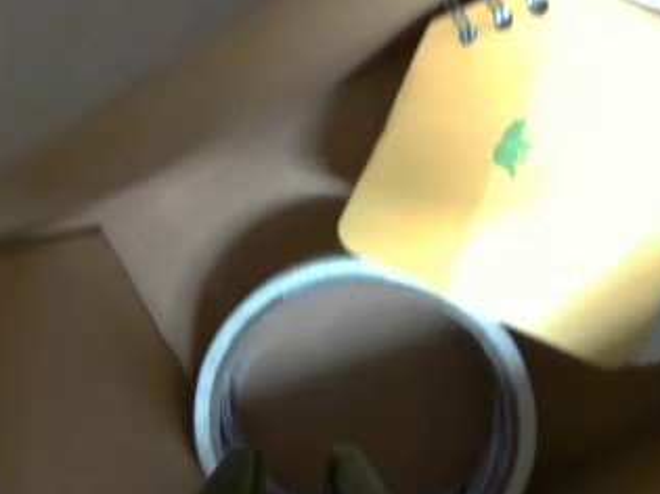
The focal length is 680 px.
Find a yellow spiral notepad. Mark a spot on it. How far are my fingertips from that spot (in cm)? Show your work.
Where the fingertips would meet: at (280, 482), depth: about 9.5 cm
Yellow spiral notepad: at (556, 170), depth: about 15.3 cm
Forward = object depth - fingertip depth = 15.3 - 9.5 = 5.8 cm
Right of the fingertips: about 6.2 cm
Down from the fingertips: about -5.0 cm
Distance = sqrt(forward^2 + right^2 + down^2) = sqrt(5.8^2 + 6.2^2 + (-5.0)^2) = 9.9 cm
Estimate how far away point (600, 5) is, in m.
0.15
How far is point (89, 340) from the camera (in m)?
0.17
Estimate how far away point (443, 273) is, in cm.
16.1
